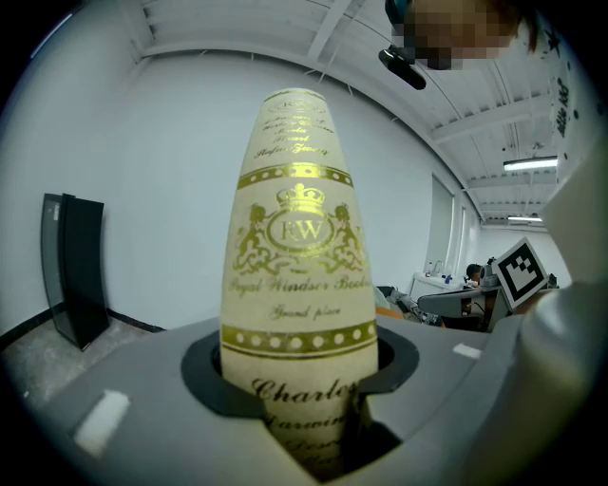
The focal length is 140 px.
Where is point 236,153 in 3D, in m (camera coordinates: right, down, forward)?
(-0.486, -0.627, 0.887)

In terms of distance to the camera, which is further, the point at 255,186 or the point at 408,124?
the point at 408,124

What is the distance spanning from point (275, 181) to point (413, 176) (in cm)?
213.5

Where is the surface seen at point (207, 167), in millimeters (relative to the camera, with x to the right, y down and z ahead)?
(-671, -509, 833)

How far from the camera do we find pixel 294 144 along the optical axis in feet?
0.24

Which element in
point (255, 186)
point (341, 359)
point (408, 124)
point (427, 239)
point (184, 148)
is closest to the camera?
point (341, 359)

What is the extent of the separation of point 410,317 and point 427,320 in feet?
0.51

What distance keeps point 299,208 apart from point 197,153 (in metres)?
1.22

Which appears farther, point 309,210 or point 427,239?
point 427,239

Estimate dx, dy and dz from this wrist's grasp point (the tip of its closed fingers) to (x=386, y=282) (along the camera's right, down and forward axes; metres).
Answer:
(0.890, 0.409, 1.294)

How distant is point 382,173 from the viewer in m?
1.29

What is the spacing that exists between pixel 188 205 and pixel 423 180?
259.3 cm

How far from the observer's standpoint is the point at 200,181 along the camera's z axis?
828 millimetres

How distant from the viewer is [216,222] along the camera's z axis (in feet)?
2.90

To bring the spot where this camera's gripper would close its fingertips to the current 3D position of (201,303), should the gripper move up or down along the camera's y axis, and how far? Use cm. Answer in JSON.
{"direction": "down", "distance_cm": 41.3}

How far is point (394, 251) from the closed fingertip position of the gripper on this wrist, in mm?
1626

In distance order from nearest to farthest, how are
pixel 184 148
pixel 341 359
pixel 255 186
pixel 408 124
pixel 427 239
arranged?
pixel 341 359, pixel 255 186, pixel 184 148, pixel 408 124, pixel 427 239

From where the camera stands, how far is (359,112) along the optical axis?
118.1 centimetres

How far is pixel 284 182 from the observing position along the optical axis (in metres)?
0.07

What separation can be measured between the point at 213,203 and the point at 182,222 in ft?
0.83

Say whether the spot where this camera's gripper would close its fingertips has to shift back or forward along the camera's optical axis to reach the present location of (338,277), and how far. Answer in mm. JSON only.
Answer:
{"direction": "back", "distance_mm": 55}

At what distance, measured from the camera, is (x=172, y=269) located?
798 millimetres

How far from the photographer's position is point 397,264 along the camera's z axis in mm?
1438

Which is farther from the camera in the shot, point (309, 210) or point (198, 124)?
point (198, 124)

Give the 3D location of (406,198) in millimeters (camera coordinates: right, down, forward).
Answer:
(1184, -477, 1422)

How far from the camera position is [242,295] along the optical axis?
0.175 ft

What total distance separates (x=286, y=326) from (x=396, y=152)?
200.7 centimetres
